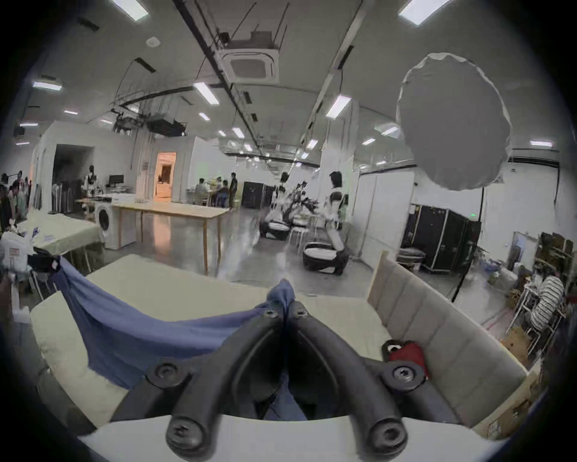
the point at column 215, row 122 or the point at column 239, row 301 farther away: the point at column 215, row 122
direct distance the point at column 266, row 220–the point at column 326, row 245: 5.6 feet
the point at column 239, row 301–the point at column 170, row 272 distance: 2.0 feet
